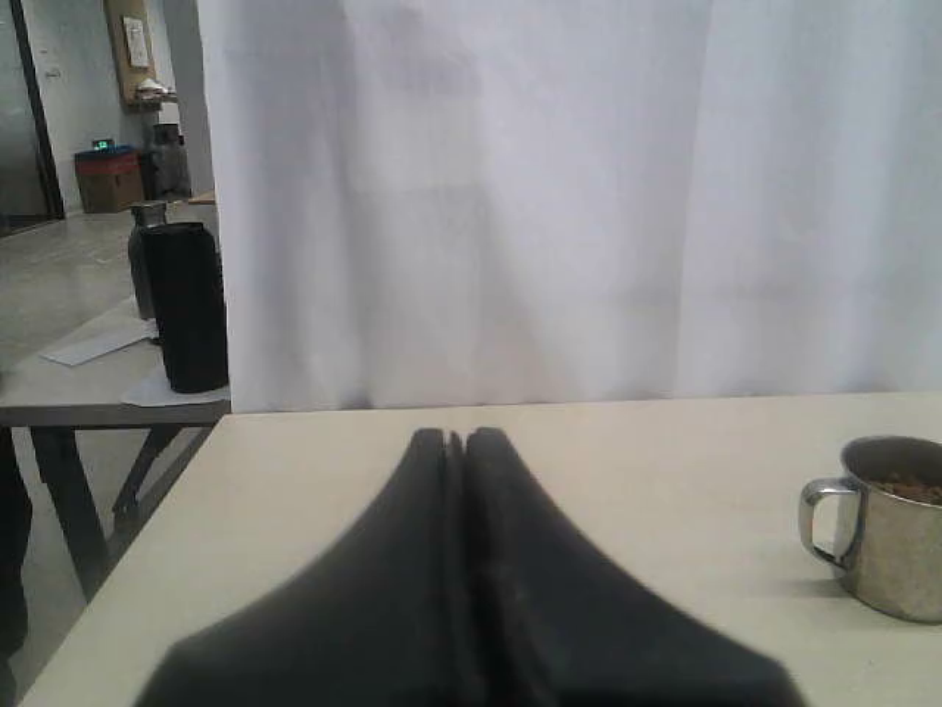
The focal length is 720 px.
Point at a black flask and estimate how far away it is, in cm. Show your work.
Position in the image: (189, 302)
Opposite edges: (175, 222), (196, 392)
Span in pixels = √((196 - 175)² + (392 - 222)²) = 171 px
True span ≈ 18.7 cm
Distance = focal length × true span / span in pixels = 720 × 18.7 / 171 = 78.7 cm
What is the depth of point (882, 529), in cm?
40.3
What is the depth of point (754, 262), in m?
0.674
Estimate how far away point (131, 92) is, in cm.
427.1
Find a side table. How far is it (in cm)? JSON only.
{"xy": [89, 389], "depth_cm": 84.0}
